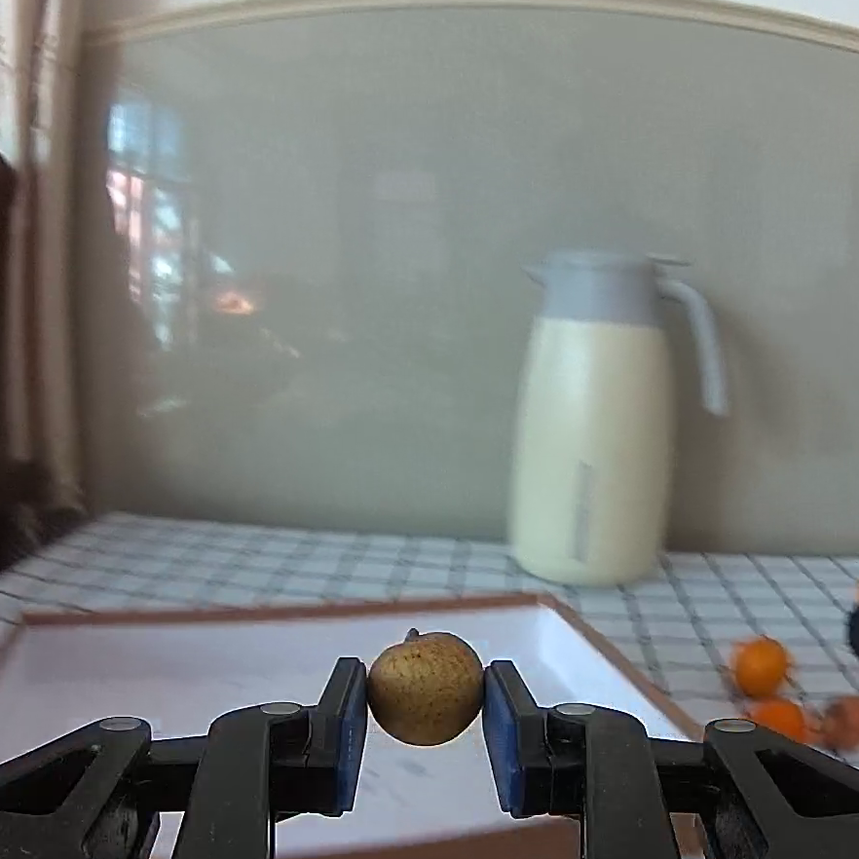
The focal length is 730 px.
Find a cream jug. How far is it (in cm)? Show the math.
Position in the image: (592, 425)
Edges: (606, 584), (635, 255)
Size in the image = √((635 - 606)² + (584 - 255)²) = 330 px
Real size ≈ 26.7 cm
Distance from the camera = focal length × real size / size in the image = 730 × 26.7 / 330 = 59.1 cm
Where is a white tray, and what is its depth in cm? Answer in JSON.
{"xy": [250, 657], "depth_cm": 42.0}
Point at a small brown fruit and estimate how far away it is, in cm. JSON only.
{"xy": [427, 689], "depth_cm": 12.8}
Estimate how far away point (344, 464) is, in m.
0.74
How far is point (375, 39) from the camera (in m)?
0.63
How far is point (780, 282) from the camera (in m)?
0.64
